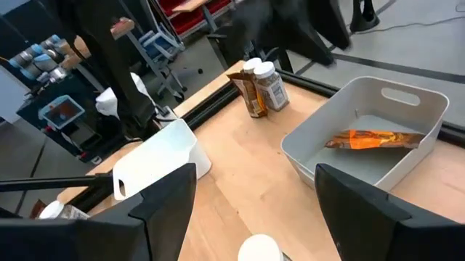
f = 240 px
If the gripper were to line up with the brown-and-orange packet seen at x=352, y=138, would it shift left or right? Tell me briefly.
Right, judging by the image.

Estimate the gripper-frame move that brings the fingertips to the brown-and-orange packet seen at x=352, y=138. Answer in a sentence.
Move 6.8 inches right, 3.2 inches down and 9.4 inches forward.

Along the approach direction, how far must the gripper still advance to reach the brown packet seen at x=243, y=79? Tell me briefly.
Around 16.4 inches forward.

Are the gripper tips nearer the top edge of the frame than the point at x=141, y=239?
Yes.

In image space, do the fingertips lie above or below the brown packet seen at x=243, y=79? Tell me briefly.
In the frame, the fingertips are below the brown packet seen at x=243, y=79.

